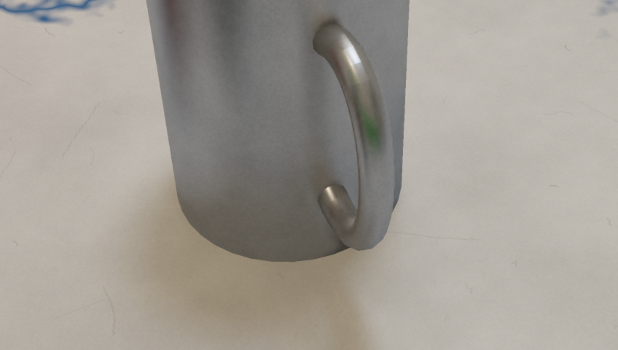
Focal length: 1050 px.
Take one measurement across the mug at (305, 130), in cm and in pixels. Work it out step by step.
Real size ~ 7.7 cm
Endpoints: (167, 130), (403, 130)
Size in the image = 403 - 167 = 236 px
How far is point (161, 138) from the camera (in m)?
0.396
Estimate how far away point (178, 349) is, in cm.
32.4
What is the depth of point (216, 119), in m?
0.312
